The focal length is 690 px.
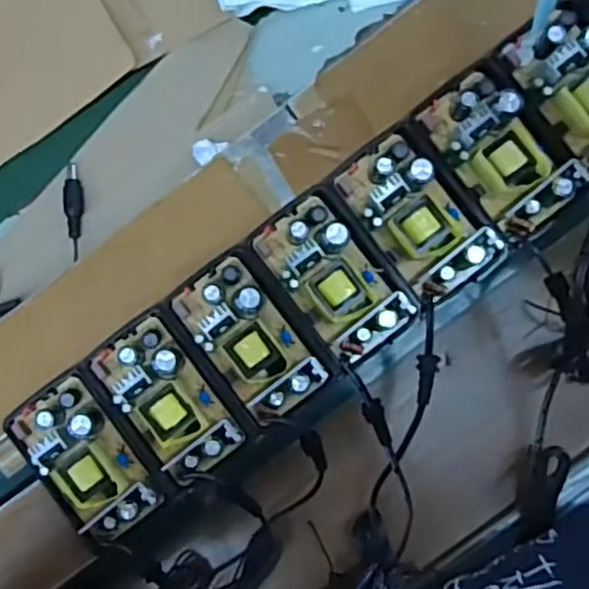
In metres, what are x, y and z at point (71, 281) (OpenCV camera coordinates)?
(-0.110, -0.006, 0.333)

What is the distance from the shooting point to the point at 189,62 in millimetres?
390

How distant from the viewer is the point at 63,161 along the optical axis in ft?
1.271

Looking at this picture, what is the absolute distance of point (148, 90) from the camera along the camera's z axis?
0.389 meters

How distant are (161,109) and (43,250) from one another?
10.3 centimetres

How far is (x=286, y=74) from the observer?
39.8cm

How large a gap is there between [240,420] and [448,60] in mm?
206

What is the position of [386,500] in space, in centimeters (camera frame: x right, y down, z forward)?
(5.0, 11.4, 37.7)

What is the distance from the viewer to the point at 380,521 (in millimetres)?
367

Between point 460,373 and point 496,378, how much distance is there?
0.067ft

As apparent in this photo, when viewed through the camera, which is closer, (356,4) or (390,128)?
(390,128)

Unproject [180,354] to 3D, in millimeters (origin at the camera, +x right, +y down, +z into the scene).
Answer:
(-56, 29, 330)

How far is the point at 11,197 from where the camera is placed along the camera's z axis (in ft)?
1.283

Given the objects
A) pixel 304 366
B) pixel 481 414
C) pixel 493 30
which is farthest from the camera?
pixel 481 414

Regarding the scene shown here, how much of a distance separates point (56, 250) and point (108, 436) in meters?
0.111

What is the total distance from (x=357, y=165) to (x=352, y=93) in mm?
38

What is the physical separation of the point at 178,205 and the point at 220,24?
118mm

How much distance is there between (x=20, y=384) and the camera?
33.1cm

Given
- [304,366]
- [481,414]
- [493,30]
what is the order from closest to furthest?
1. [304,366]
2. [493,30]
3. [481,414]

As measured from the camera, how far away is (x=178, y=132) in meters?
0.390

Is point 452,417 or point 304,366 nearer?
point 304,366

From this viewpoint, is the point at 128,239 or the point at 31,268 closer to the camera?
the point at 128,239

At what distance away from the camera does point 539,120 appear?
0.337 meters
